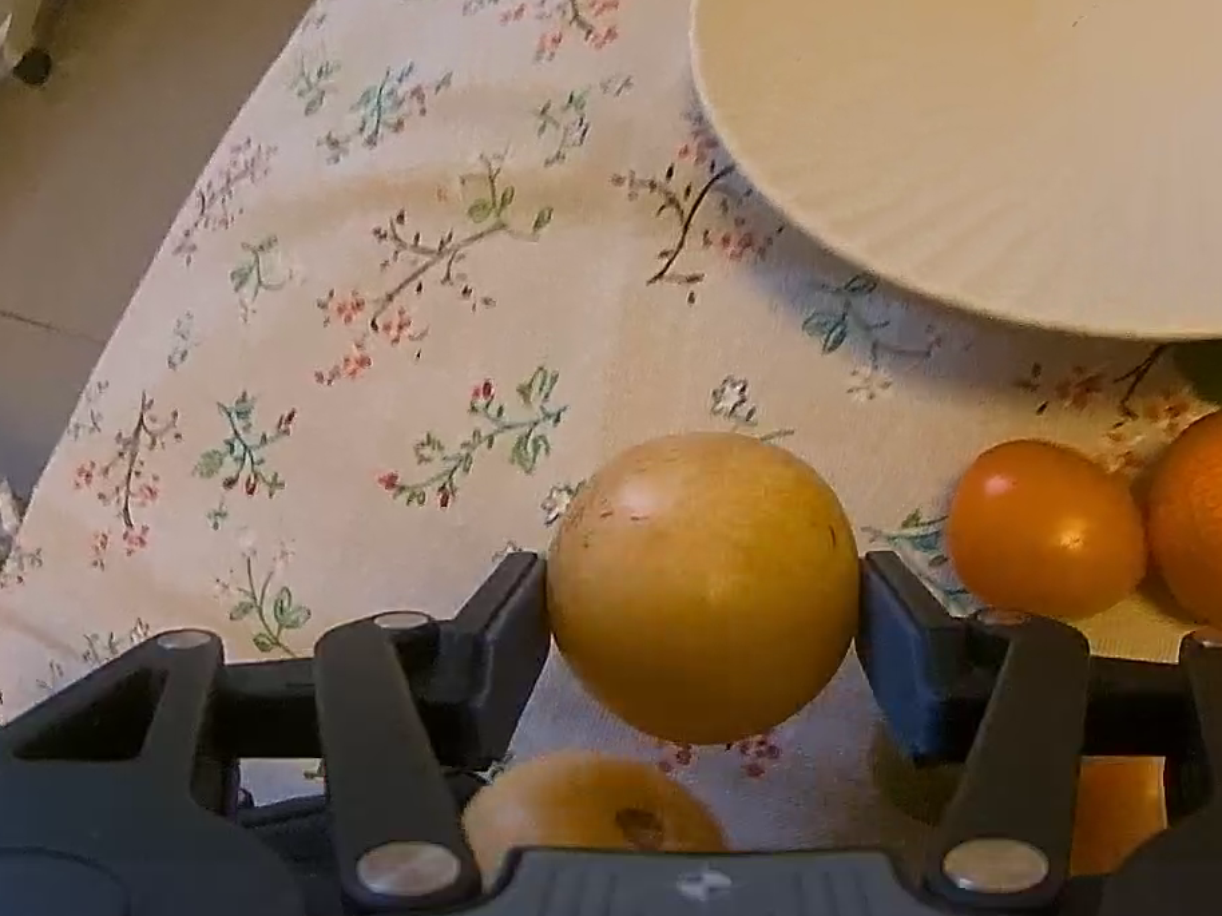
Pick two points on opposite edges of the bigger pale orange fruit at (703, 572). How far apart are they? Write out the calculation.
Real size ≈ 4.2 cm
Edges: (703, 435), (703, 744)
Apparent size = 744 - 435 = 309 px
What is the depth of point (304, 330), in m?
0.28
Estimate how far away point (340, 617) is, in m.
0.23
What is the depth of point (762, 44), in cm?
22.9
